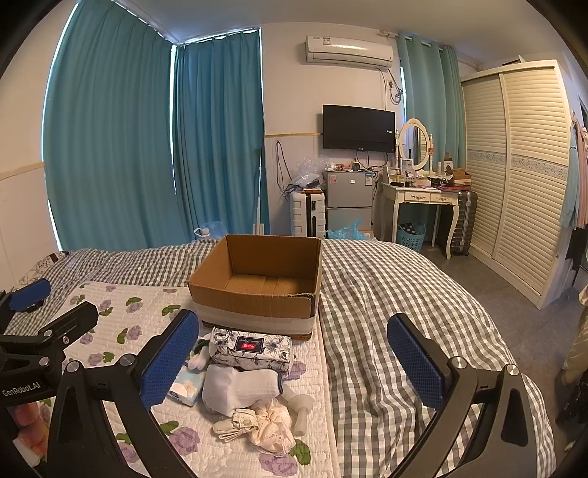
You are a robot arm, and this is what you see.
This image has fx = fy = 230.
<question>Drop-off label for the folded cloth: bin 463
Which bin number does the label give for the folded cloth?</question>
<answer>The label says the folded cloth goes in bin 463.</answer>
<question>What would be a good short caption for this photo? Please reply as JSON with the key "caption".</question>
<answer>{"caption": "An open carton and some small items on a bed in a curtained bedroom"}</answer>
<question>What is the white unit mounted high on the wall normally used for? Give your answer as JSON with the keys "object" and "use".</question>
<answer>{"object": "air conditioner", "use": "cooling the air in a room"}</answer>
<question>How far does the camera sit from point (167,346)?</question>
<answer>About 75 millimeters</answer>
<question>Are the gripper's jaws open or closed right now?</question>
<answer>They are open.</answer>
